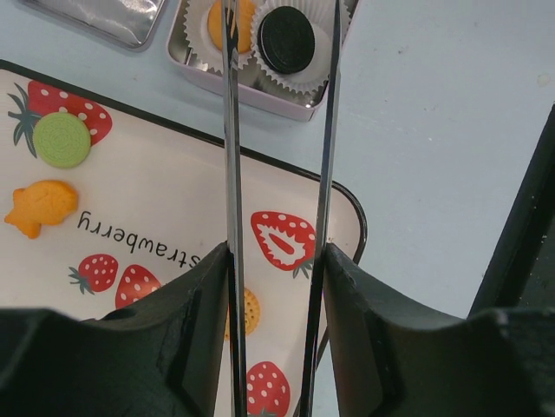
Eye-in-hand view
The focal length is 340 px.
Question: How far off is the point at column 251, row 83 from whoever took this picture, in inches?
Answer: 9.8in

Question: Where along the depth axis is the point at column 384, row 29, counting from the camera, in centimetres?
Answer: 27.2cm

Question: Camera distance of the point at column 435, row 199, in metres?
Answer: 0.285m

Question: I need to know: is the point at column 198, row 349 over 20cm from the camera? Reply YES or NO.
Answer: NO

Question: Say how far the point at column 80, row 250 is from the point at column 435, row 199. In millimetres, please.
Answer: 305mm

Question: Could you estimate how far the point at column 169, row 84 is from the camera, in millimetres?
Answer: 277mm

